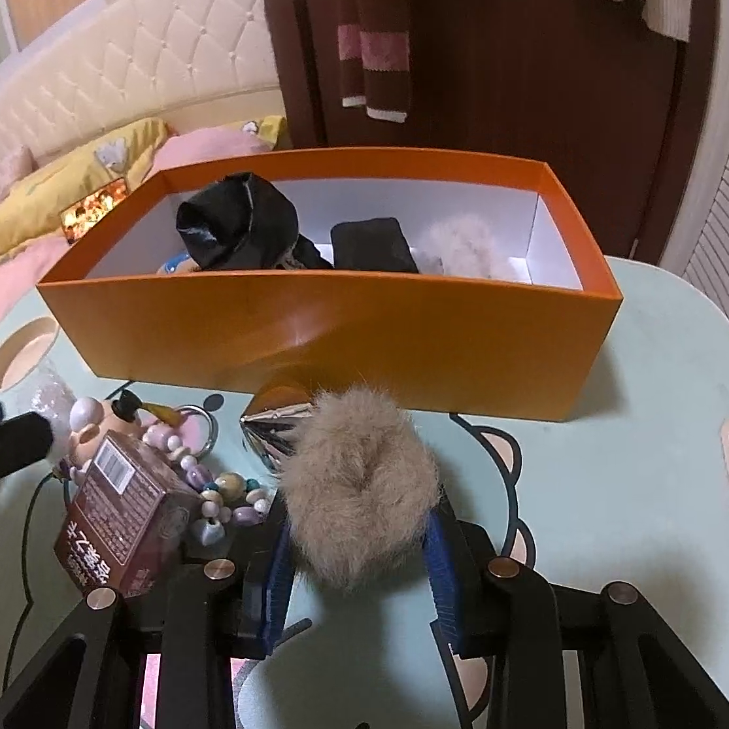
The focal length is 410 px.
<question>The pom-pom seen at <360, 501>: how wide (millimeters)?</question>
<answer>It's about 42 mm across.</answer>
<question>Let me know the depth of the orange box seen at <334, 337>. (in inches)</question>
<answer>Roughly 5.4 in from the viewpoint.</answer>
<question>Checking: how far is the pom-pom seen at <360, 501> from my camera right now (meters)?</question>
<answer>0.102 m from the camera.</answer>
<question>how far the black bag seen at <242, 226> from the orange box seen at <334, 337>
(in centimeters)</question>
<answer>6.8 cm or so.</answer>
